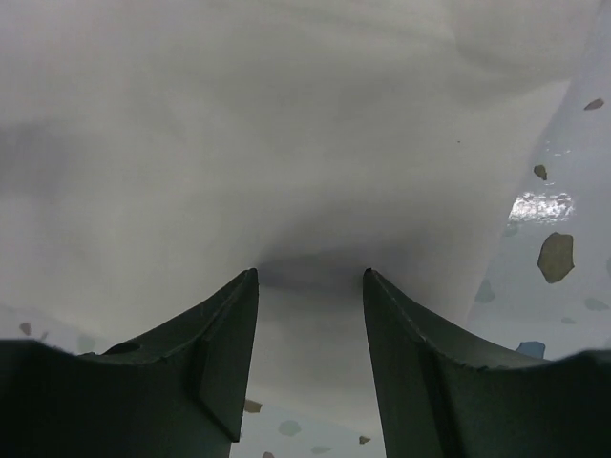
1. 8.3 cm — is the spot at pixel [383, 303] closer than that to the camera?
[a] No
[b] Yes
[a] No
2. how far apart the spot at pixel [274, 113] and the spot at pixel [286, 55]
2.1 cm
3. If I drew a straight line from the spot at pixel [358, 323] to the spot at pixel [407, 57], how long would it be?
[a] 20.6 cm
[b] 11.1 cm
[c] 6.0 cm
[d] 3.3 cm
[b] 11.1 cm
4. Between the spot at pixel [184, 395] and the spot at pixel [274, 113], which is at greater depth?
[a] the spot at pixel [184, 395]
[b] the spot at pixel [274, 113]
[b] the spot at pixel [274, 113]
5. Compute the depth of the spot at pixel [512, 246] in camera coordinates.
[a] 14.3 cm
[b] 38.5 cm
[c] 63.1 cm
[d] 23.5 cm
[a] 14.3 cm
